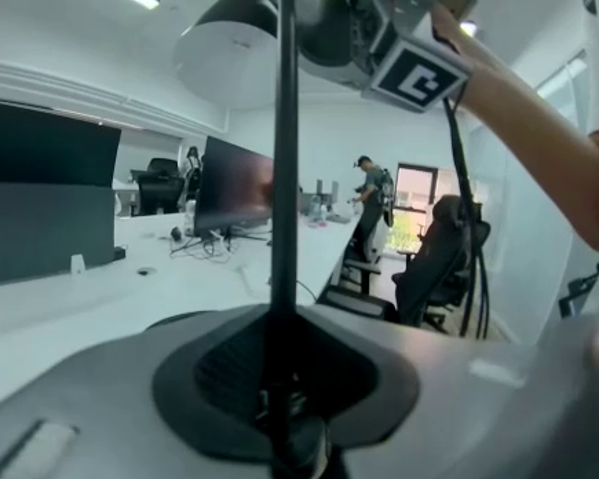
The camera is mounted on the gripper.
Query: Which of point (424,197) and point (259,226) is the camera farther from?
A) point (259,226)
B) point (424,197)
Result: B)
Query: What's the distance from my viewpoint to point (145,249)?
A) 0.40 meters
B) 1.30 meters
C) 0.72 meters
Result: C)
Query: How far does point (132,81) lie from the point of view of this shot?
A) 3.84 meters
B) 2.06 meters
Result: B)
Query: Depth-wise, which is further back, point (452,73) or point (405,169)?
A) point (452,73)
B) point (405,169)
Result: B)
Query: From point (424,197), how far is point (132,81)?
A) 3.37 meters
B) 5.66 meters
C) 9.52 meters
Result: B)
